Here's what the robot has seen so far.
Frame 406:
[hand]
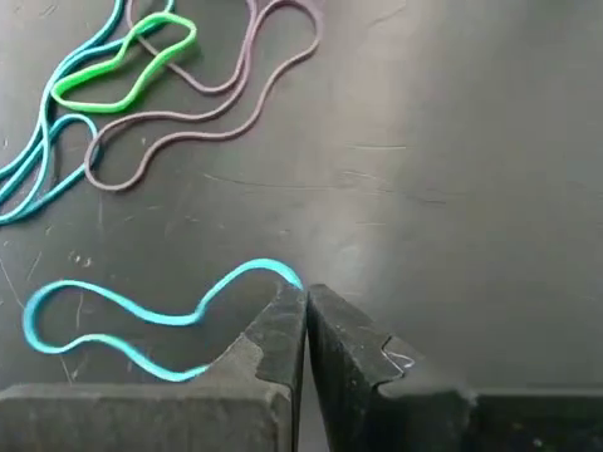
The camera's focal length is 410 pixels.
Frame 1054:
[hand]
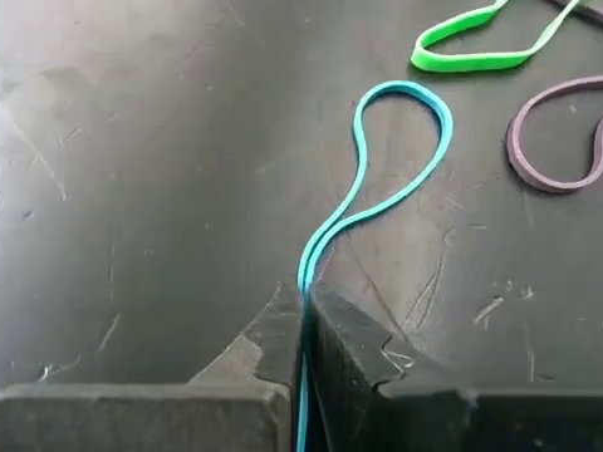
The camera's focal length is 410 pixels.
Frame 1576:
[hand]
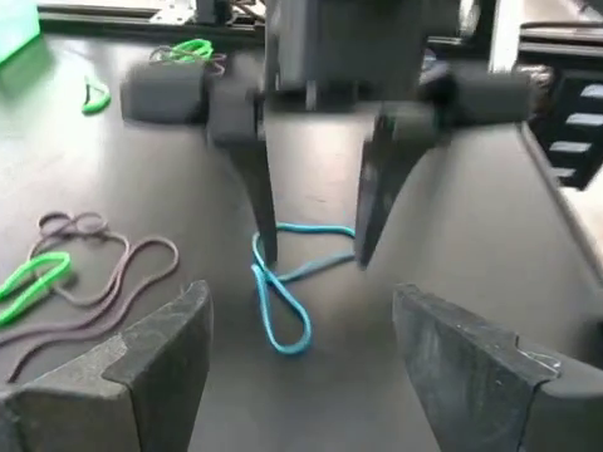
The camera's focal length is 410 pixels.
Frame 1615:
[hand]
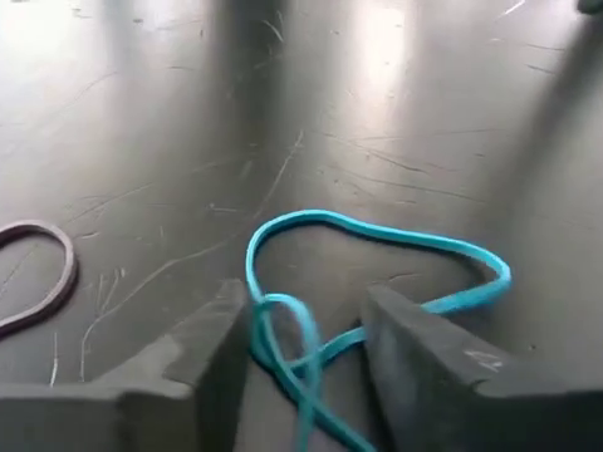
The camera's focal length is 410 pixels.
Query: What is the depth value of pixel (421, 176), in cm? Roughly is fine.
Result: 13 cm
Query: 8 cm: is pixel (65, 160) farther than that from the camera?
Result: yes
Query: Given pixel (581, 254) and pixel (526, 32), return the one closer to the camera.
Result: pixel (581, 254)
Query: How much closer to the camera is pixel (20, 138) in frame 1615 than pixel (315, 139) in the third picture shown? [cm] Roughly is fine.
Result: 26 cm
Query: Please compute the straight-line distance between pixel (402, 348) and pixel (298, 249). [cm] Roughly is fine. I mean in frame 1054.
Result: 5 cm
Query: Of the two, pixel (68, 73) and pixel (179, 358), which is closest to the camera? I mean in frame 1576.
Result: pixel (179, 358)
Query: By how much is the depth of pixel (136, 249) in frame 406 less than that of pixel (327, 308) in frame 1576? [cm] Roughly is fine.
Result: 7 cm
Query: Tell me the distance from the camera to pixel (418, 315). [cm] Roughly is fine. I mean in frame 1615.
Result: 9 cm
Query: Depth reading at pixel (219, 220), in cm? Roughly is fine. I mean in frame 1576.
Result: 30 cm
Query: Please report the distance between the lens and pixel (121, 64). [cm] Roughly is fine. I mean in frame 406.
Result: 20 cm
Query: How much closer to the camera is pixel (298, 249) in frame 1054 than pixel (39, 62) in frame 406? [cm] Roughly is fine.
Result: 8 cm
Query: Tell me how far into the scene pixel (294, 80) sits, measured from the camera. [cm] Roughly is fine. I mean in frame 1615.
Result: 17 cm
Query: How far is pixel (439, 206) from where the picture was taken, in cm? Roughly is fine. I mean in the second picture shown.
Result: 12 cm
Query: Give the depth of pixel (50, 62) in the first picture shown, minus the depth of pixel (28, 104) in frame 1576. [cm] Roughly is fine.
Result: -22 cm
